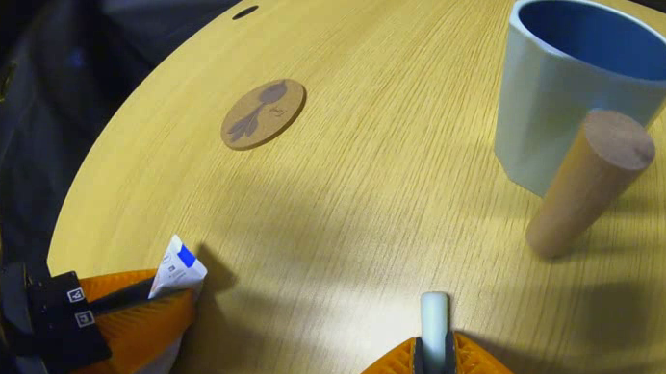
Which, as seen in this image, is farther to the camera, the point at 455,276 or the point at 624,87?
the point at 455,276

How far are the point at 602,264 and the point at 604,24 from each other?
143mm

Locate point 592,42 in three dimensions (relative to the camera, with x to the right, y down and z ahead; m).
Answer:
(0.121, -0.093, 0.100)

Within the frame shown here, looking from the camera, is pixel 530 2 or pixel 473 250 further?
pixel 473 250

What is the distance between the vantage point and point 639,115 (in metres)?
0.064

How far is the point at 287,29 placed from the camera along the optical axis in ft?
1.149

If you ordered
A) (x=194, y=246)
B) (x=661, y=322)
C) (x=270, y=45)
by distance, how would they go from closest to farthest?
(x=661, y=322) → (x=194, y=246) → (x=270, y=45)

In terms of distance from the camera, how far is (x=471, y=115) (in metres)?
0.180

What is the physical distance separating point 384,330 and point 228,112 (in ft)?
0.804

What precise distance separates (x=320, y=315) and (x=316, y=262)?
3.3cm

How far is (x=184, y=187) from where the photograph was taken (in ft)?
0.822

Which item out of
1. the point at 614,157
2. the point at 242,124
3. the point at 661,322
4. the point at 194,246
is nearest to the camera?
the point at 614,157

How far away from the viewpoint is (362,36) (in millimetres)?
278

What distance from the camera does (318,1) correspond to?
38.4 centimetres

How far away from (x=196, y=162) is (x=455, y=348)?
25.3 cm

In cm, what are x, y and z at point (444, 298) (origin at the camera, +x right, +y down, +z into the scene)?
(4.9, 5.9, 12.6)

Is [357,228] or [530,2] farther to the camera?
[357,228]

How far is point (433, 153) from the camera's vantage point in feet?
0.573

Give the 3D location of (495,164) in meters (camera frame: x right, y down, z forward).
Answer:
(0.090, -0.016, 0.156)

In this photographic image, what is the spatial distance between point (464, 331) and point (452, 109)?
15.4 cm

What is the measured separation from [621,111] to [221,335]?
0.782 feet

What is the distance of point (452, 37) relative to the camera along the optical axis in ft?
0.768

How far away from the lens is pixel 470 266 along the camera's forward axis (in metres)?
0.133
